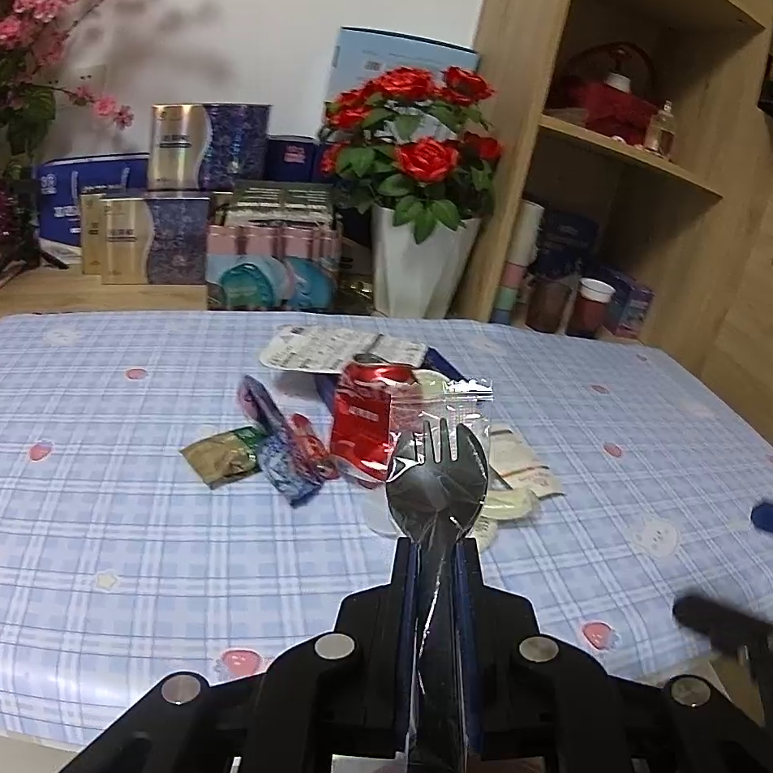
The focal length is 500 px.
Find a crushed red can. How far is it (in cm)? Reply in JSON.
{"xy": [366, 393], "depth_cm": 40.5}
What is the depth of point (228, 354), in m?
0.568
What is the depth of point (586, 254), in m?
1.072
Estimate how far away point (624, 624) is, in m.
0.352
